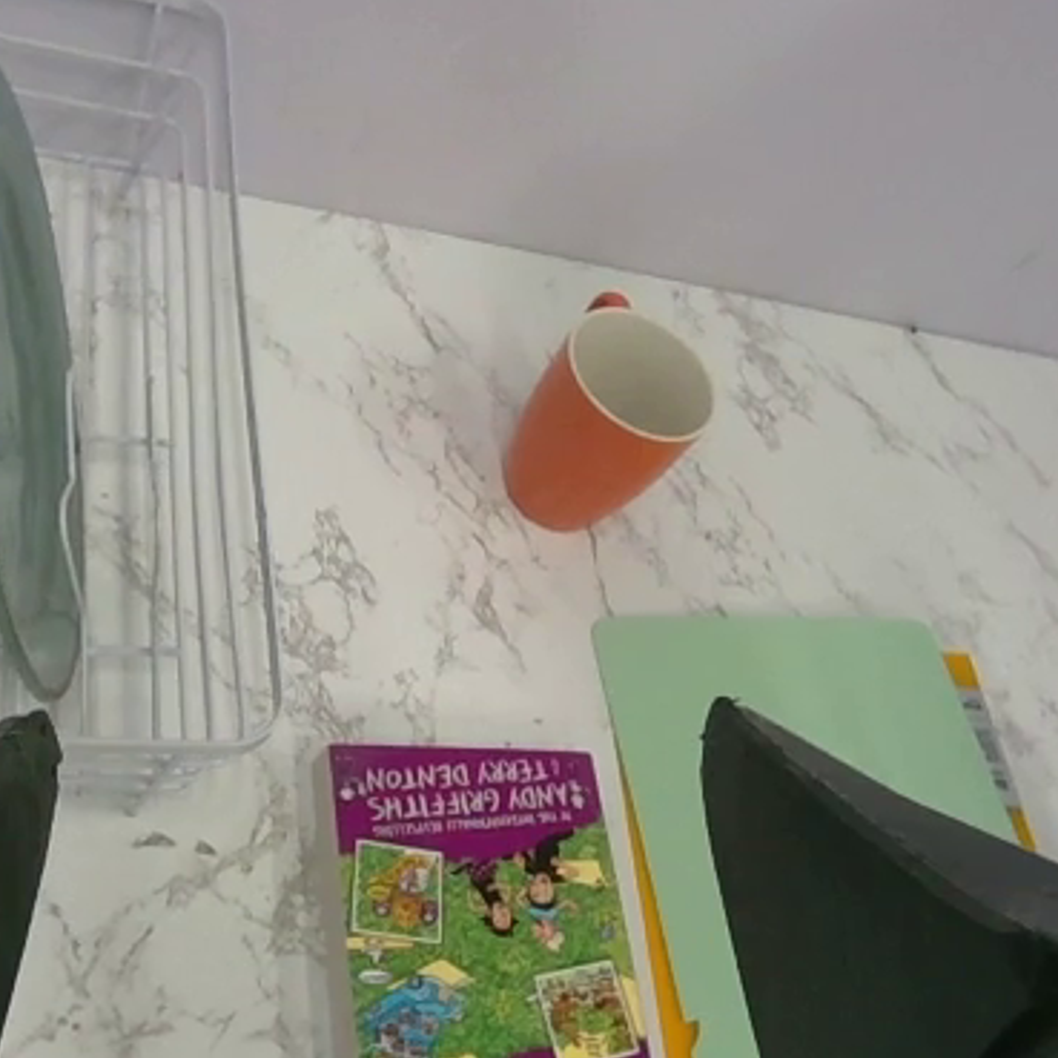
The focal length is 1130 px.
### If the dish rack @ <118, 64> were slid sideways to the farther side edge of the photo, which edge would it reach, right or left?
right

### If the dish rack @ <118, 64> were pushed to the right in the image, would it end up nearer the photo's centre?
yes

